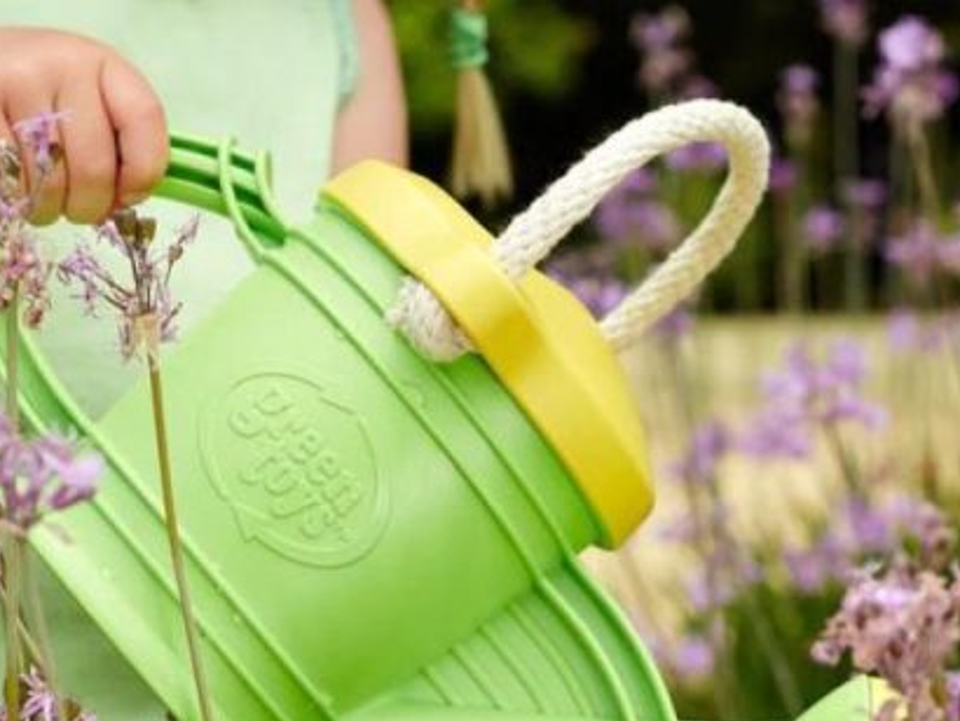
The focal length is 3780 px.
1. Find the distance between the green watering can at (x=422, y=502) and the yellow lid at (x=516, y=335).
4.5 centimetres
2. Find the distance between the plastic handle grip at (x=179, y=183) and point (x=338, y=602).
10.3 centimetres
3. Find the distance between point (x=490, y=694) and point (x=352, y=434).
7.1 centimetres
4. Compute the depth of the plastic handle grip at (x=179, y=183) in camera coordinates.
86.0 centimetres
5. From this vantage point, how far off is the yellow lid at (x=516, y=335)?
82.9 centimetres
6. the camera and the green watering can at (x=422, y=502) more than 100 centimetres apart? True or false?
false
